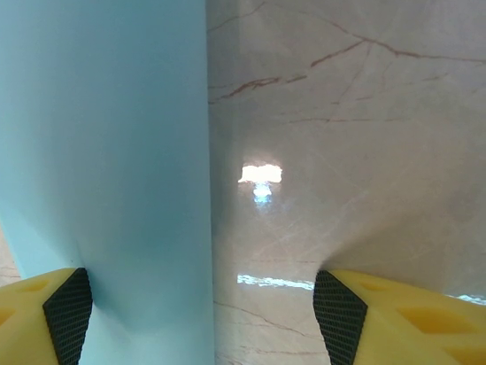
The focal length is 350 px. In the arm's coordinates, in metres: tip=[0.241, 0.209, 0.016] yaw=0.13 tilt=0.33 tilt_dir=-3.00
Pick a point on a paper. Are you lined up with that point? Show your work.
Paper: pixel (88, 117)
Going straight down, the gripper lands at: (213, 263)
Error right in the image ≈ -0.034 m
Error up in the image ≈ 0.042 m
Image right, in the arm's axes = (cos(yaw), sin(yaw)) = (cos(0.13), sin(0.13)) = (0.992, 0.130)
Image up, in the arm's axes = (-sin(yaw), cos(yaw)) = (-0.130, 0.992)
Move = error right · image right + error up · image up = -0.034 · (0.992, 0.130) + 0.042 · (-0.130, 0.992) = (-0.039, 0.037) m
Goal = tip + move = (0.241, 0.209) + (-0.039, 0.037) = (0.202, 0.246) m
Length of the move = √((-0.039)² + 0.037²) = 0.054 m
Lined up (within 0.02 m)? 0.054 ≥ 0.02, so no
